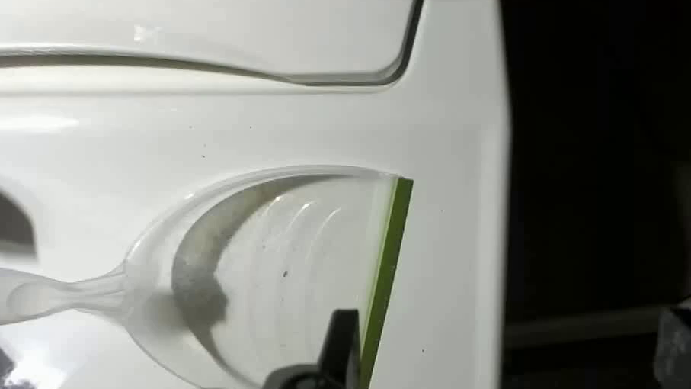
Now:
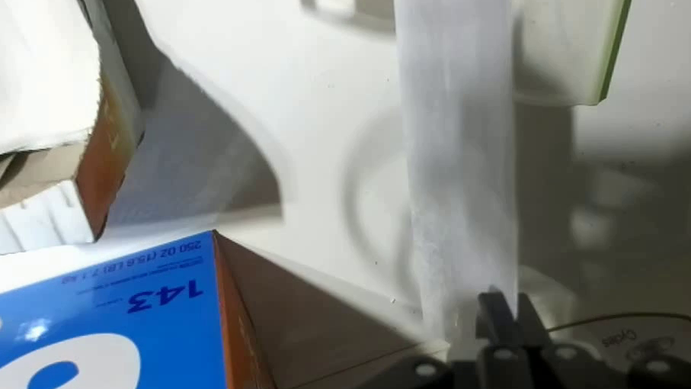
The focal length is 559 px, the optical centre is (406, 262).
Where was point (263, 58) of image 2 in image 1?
[52, 335]
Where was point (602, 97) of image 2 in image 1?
out of view
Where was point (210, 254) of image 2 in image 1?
out of view
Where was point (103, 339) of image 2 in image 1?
out of view
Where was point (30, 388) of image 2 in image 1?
out of view
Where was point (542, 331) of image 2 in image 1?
on the gripper
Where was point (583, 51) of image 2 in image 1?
hidden
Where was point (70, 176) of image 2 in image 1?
out of view
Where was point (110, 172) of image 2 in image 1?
out of view
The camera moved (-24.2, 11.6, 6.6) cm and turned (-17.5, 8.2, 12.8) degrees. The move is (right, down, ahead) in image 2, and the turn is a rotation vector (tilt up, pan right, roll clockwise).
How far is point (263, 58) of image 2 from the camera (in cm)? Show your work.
In image 1: (52, 335)
Lens distortion: small
With the camera's turn undone = (52, 335) rotated by (17.5, -8.2, -12.8) degrees = (-56, 257)
Disparity in x = -56 - 263 = -319 px
Pixels from centre = -56 - 406 = -462 px
Depth = (focal length * move right - pixels from centre * move ahead) / disparity = (559 * (-24.2) - (-462) * 6.6) / (-319) = (-13527.8 - (-3049.2)) / (-319) = -10478.6 / (-319) = 32.8 cm
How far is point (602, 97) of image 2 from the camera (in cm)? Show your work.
In image 1: out of view, so can't triangulate
Depth ≈ 41.7 cm
